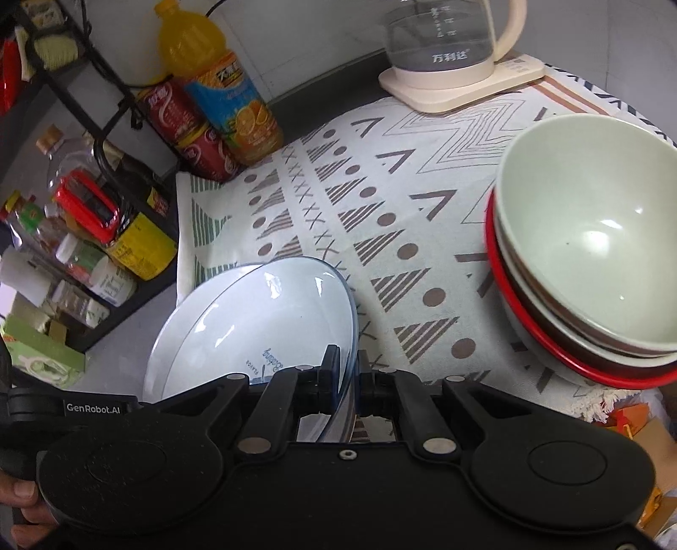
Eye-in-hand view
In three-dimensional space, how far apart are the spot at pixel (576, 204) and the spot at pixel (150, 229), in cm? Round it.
About 39 cm
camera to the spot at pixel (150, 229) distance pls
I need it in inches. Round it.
About 12 in
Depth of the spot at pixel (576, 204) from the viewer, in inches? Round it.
About 7 in
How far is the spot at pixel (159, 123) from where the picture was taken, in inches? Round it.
About 13 in
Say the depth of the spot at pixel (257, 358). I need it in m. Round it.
About 0.19 m
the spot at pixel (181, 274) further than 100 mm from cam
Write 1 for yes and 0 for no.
1
